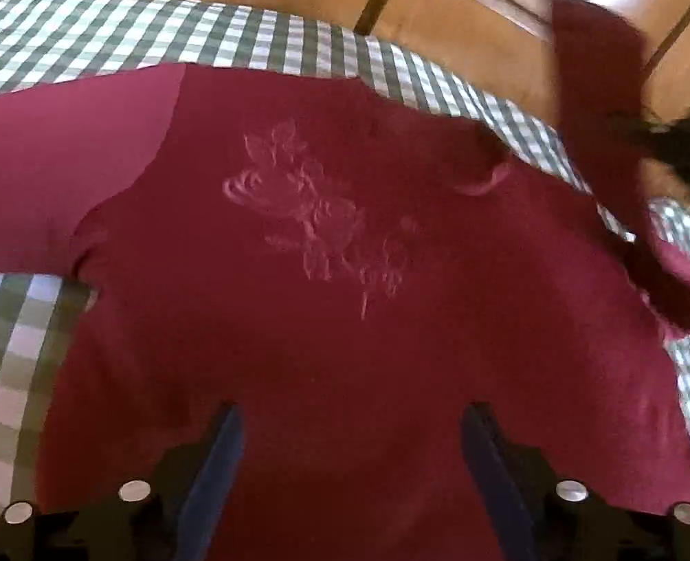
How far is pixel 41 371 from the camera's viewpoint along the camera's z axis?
127 millimetres

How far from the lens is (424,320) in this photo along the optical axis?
21.3 cm

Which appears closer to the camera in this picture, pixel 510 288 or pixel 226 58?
pixel 510 288

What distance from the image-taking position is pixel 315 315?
0.19m

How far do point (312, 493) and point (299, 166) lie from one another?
17.5 centimetres

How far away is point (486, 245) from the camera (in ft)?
0.88

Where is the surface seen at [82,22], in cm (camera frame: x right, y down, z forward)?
(-23.4, -23.5, 27.2)

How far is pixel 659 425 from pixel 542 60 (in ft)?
1.53

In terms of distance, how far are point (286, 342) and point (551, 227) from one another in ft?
0.83

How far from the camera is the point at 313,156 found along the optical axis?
0.816 feet

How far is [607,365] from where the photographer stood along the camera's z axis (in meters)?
0.25

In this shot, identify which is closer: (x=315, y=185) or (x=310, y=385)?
(x=310, y=385)

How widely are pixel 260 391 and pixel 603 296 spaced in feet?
0.93

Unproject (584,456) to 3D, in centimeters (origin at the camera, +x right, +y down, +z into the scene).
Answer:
(13.9, 10.0, 20.2)

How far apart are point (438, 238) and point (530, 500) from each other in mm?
198

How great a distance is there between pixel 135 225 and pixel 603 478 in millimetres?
285

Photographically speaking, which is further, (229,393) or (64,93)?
(64,93)

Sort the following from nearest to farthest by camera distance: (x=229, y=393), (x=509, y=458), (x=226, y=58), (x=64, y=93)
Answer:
(x=509, y=458)
(x=229, y=393)
(x=64, y=93)
(x=226, y=58)

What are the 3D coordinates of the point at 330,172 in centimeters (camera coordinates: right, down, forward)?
(-0.8, -6.4, 24.7)

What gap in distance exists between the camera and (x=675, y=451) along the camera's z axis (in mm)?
231

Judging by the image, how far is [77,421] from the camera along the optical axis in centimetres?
11.7

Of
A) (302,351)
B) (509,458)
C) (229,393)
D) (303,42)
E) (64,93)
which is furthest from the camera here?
(303,42)

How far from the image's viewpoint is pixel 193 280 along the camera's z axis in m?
0.17
